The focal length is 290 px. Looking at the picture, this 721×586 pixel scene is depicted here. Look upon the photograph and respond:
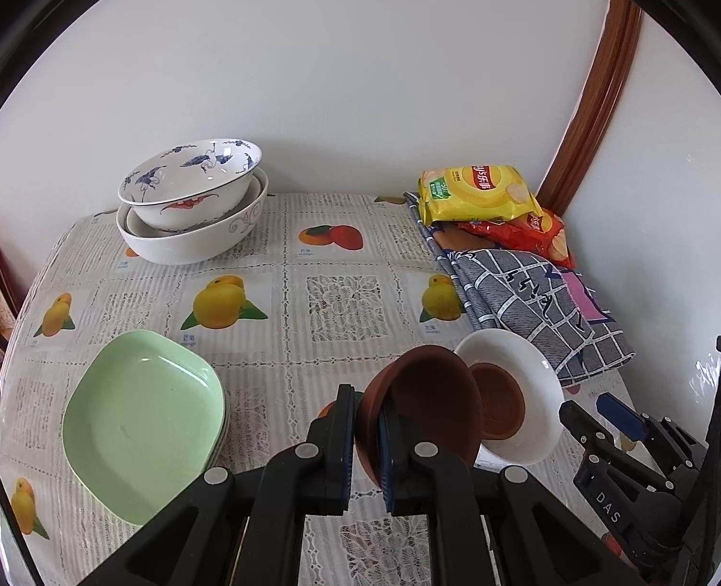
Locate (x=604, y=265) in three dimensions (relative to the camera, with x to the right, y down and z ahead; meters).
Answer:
(0.502, -0.071, 0.450)

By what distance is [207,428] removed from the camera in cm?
18.4

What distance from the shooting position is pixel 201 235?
253 mm

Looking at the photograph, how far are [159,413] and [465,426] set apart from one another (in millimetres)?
224

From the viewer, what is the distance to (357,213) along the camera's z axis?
0.432m

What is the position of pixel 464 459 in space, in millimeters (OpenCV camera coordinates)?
(50, 78, 117)

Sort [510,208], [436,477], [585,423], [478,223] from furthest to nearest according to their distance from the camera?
[478,223], [510,208], [585,423], [436,477]

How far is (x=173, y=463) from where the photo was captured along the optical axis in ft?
0.523

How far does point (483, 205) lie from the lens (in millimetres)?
379

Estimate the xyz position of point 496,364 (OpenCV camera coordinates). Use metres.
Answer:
(0.127, 0.064, 0.245)

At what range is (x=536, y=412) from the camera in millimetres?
217

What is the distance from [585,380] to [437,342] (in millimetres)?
231

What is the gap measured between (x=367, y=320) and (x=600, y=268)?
0.527 metres

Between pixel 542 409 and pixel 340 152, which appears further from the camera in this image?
pixel 340 152

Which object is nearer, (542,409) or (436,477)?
(436,477)

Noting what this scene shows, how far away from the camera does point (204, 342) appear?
0.246 meters

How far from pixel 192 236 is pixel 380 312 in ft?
0.686

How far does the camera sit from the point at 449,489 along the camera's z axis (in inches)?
2.25

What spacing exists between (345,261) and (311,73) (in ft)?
0.927

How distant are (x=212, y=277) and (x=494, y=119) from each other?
0.523 m

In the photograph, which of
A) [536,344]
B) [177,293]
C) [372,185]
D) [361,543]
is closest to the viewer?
[361,543]

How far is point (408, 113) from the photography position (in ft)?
1.326

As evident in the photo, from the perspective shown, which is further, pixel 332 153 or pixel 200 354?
pixel 332 153
